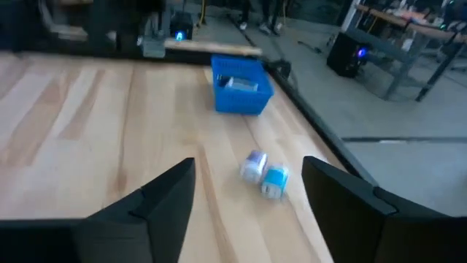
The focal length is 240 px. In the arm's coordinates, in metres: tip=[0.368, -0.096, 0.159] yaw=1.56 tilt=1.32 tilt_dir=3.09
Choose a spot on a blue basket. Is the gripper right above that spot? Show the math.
Blue basket: at (236, 101)
Spot straight below the gripper: below the image
Gap right in the image: about 0.018 m
Gap up in the image: about 0.322 m
Image right, in the arm's axes = (cos(yaw), sin(yaw)) = (cos(1.56), sin(1.56)) = (0.011, 1.000)
Image up, in the arm's axes = (-sin(yaw), cos(yaw)) = (-1.000, 0.011)
Move = gap right * image right + gap up * image up = 0.018 * (0.011, 1.000) + 0.322 * (-1.000, 0.011) = (-0.322, 0.022) m
Goal = tip + move = (0.368, -0.096) + (-0.322, 0.022) = (0.046, -0.074) m
Distance to move = sqrt((-0.322)^2 + 0.022^2) = 0.323 m
Lined up (within 0.02 m)? 0.323 >= 0.02, so no
